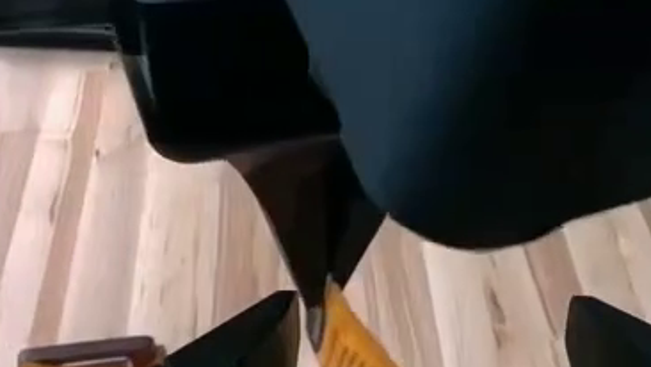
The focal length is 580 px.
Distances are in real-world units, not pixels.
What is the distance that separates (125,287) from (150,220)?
0.060m

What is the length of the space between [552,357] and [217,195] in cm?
29.7

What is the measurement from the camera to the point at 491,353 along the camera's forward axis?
0.419 meters

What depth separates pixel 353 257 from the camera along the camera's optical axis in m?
0.142

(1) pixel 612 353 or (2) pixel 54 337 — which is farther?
(2) pixel 54 337

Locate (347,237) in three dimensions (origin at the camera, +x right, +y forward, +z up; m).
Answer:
(0.006, 0.135, -0.013)

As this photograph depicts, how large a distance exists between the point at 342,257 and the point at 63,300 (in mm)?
344

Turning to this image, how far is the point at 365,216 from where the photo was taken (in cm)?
13.3

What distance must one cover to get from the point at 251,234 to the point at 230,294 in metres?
0.055

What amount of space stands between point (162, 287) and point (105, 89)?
20.8 centimetres

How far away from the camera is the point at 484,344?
0.422m

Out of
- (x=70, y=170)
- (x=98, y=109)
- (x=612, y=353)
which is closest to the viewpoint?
(x=612, y=353)

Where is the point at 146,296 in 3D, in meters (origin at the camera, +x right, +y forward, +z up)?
(-0.127, 0.427, -0.082)

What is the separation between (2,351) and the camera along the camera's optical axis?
0.396m

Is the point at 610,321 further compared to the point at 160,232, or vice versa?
the point at 160,232

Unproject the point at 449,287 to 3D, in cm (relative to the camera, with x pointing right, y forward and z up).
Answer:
(10.0, 45.0, -8.3)

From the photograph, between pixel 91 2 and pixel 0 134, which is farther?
pixel 0 134

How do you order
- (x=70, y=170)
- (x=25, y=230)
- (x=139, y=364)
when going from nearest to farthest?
(x=139, y=364)
(x=25, y=230)
(x=70, y=170)

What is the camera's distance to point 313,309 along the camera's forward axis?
6.09 inches

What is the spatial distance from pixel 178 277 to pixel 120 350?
111mm

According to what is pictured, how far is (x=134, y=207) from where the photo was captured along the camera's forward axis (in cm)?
47.3

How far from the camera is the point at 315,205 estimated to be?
0.124 metres

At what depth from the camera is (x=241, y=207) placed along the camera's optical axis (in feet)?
1.580
